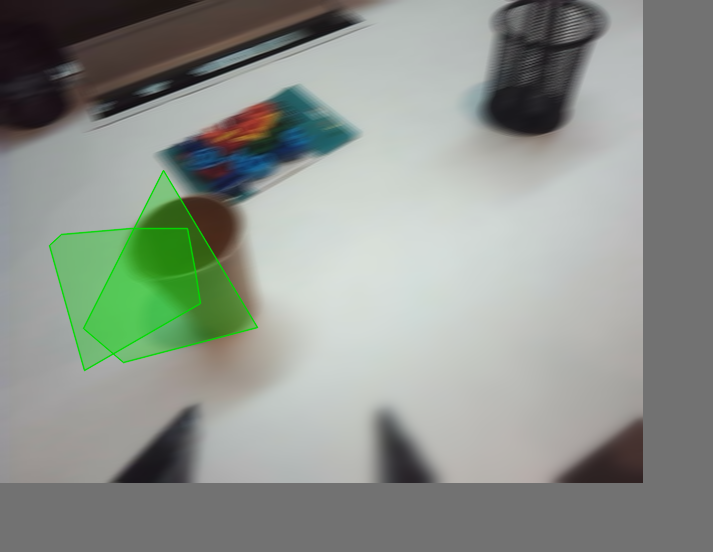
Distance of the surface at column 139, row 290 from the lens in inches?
15 inches
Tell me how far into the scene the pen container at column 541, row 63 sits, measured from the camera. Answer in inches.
16 inches
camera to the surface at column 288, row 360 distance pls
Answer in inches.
13 inches
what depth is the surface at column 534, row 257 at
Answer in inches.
15 inches
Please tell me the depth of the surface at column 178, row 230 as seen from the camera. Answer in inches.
13 inches
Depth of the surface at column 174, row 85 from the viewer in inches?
23 inches
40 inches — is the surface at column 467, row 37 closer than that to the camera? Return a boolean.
True
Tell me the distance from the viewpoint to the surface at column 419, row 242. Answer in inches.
15 inches
